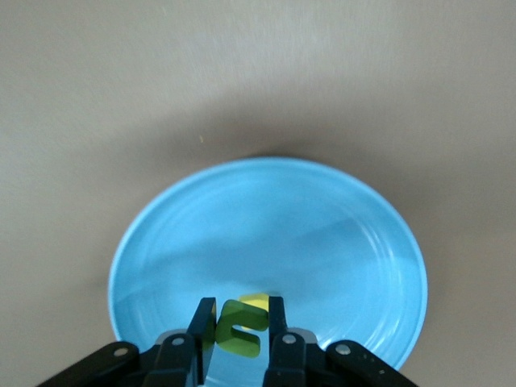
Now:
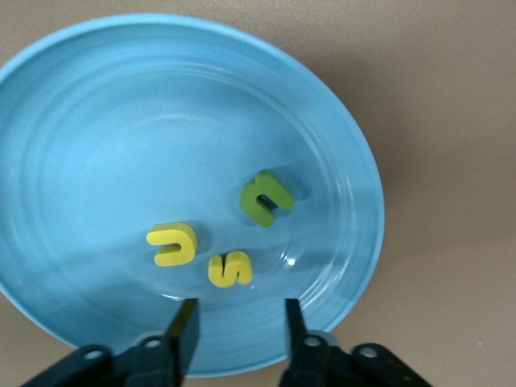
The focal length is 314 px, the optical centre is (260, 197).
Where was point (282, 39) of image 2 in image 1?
[340, 163]
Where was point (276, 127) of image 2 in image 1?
[338, 224]
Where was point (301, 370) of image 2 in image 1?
on the gripper
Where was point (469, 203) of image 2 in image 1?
[490, 272]
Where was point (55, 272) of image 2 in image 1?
hidden
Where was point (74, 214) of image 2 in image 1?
[179, 292]
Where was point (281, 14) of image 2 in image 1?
[340, 147]
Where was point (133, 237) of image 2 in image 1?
hidden
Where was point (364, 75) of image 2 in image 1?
[399, 183]
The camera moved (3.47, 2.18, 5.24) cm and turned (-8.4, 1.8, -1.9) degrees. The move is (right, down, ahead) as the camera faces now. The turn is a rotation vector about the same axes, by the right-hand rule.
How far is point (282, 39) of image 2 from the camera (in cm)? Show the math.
In image 1: (340, 163)
Lens distortion: small
With the camera's turn undone = (340, 163) rotated by (8.4, -1.8, 1.9) degrees = (333, 118)
Disparity in y = 118 - 39 = 79 px
Pixels from centre = 118 - 197 = -79 px
Depth = (focal length * move down - pixels from centre * move ahead) / disparity = (314 * 2.18 - (-79) * 5.24) / 79 = (684.52 - (-413.96)) / 79 = 1098.48 / 79 = 13.9 cm
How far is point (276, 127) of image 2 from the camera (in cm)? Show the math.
In image 1: (338, 224)
Lens distortion: small
With the camera's turn undone = (338, 224) rotated by (8.4, -1.8, 1.9) degrees = (327, 180)
Disparity in y = 180 - 127 = 53 px
Pixels from centre = 180 - 197 = -17 px
Depth = (focal length * move down - pixels from centre * move ahead) / disparity = (314 * 2.18 - (-17) * 5.24) / 53 = (684.52 - (-89.08)) / 53 = 773.6 / 53 = 14.6 cm
